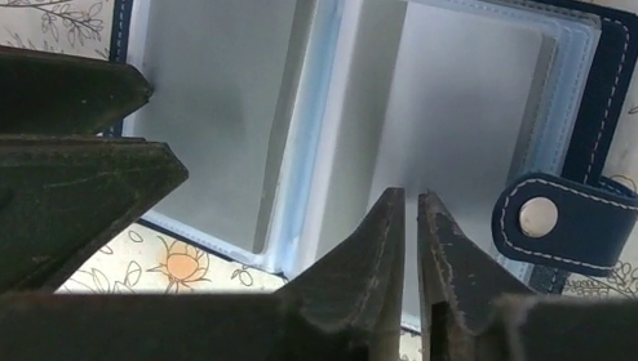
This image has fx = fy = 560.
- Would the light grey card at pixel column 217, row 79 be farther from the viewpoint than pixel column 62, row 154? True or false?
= true
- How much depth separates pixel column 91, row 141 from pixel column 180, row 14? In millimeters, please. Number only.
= 40
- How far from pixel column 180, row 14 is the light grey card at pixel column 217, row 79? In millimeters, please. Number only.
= 23
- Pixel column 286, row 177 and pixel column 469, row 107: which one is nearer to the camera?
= pixel column 469, row 107
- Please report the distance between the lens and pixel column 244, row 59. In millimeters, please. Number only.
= 167
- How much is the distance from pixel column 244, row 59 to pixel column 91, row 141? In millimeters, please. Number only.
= 51
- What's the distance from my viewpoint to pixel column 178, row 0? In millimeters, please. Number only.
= 175
